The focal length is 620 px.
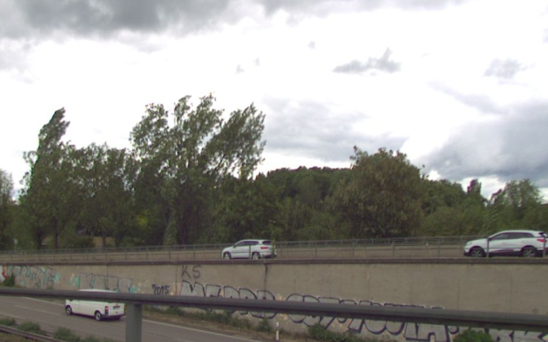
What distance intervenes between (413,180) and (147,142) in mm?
31372

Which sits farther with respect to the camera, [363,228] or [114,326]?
[363,228]

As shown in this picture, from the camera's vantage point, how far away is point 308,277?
3878cm

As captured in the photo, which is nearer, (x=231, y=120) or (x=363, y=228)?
(x=363, y=228)

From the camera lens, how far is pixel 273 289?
132 ft

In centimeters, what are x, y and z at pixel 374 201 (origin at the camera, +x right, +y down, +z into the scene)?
(708, 220, 4628)

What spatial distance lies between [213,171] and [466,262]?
35.7 m

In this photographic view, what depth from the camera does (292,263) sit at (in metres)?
39.2

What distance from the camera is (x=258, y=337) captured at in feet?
126

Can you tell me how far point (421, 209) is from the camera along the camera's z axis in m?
45.3

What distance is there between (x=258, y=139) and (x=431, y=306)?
3582 centimetres

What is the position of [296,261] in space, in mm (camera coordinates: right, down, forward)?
(1352, 5503, 39224)

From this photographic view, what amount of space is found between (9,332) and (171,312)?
14.4m

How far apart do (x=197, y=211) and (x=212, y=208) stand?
11.4 feet

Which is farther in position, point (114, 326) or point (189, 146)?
point (189, 146)

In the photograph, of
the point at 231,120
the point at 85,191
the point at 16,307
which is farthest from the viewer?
the point at 231,120

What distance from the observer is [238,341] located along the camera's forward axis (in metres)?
37.3

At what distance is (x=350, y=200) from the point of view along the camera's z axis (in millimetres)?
46105

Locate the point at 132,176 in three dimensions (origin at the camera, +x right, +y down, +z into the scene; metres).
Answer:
(-14.86, 0.41, 64.30)

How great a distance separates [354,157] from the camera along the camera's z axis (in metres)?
48.2

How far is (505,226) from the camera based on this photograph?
171 ft

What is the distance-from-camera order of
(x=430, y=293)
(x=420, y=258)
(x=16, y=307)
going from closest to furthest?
1. (x=430, y=293)
2. (x=420, y=258)
3. (x=16, y=307)

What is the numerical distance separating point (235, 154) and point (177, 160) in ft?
28.2
